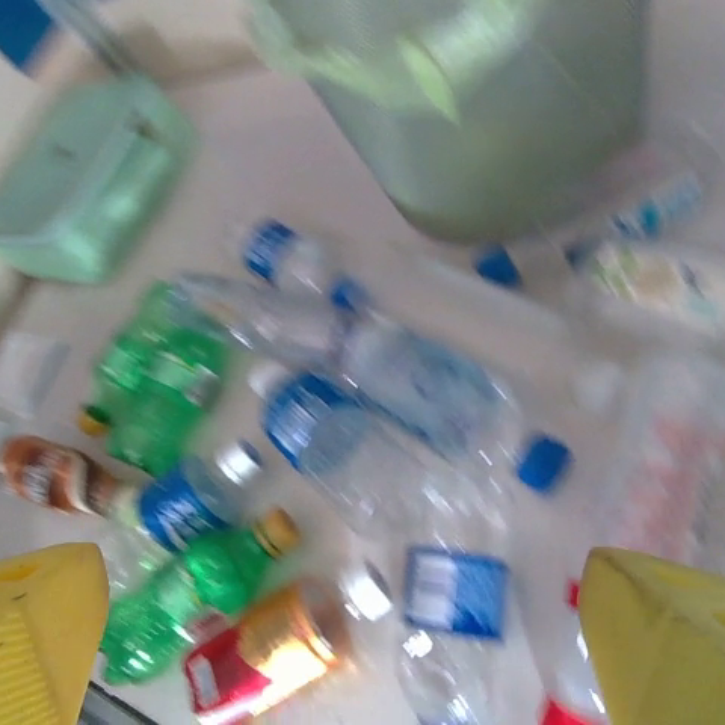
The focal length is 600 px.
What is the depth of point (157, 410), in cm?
48.7
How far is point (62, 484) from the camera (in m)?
0.50
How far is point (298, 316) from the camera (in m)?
0.46
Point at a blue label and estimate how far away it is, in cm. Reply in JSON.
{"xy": [453, 589], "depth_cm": 31.0}
